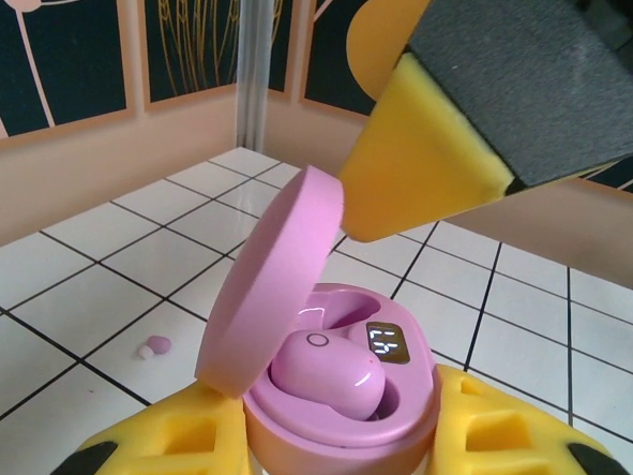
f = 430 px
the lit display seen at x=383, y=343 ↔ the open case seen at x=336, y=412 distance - 2.4 cm.
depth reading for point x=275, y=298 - 6.0 cm.
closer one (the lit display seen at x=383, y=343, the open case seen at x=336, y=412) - The open case.
